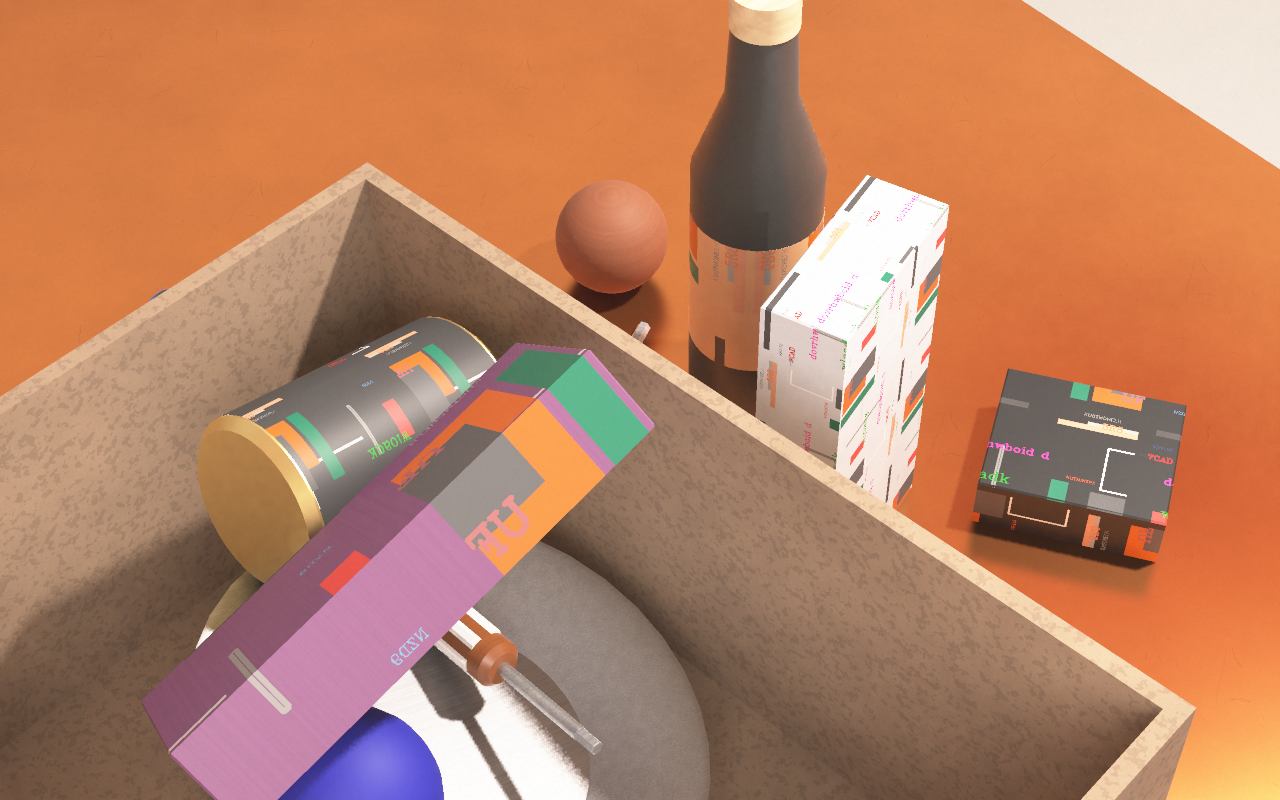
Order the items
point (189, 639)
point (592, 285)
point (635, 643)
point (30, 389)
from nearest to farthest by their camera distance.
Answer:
point (30, 389) → point (635, 643) → point (189, 639) → point (592, 285)

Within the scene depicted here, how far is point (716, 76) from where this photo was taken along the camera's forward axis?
114.5cm

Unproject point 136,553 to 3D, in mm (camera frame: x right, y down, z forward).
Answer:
(-210, 64, 838)

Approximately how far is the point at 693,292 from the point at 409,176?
23.6 cm

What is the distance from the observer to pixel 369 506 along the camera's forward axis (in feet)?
2.276

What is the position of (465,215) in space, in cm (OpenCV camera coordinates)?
(-9.3, -9.8, 106.6)

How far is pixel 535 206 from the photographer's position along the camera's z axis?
1070mm

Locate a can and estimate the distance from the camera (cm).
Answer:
(328, 437), 74.0 cm

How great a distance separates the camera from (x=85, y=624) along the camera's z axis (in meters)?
0.837

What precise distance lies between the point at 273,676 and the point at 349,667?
2.4cm

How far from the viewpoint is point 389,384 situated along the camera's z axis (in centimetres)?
76.5

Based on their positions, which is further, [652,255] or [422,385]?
[652,255]

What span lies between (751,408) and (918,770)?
228mm

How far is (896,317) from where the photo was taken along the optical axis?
31.48 inches

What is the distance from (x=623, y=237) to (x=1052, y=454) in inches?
9.17

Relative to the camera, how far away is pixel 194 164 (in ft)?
3.599

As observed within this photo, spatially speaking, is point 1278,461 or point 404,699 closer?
point 404,699

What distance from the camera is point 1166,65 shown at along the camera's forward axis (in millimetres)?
2223
